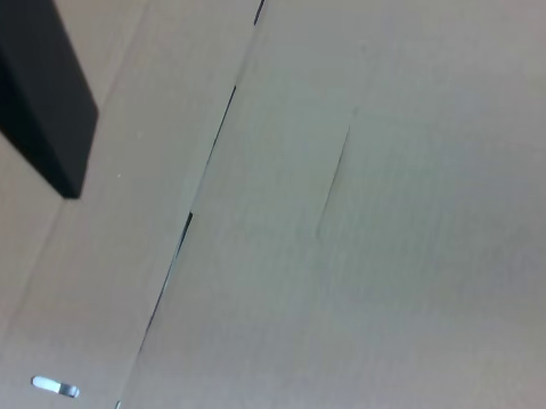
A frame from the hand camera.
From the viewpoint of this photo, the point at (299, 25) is 42.0 centimeters away.
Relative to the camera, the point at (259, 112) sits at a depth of 40.3 centimeters.
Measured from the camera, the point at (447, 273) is 34.8 centimeters away.
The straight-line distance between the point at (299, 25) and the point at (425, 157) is 11.5 centimeters.
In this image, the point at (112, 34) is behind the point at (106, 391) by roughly 8.2 centimeters.
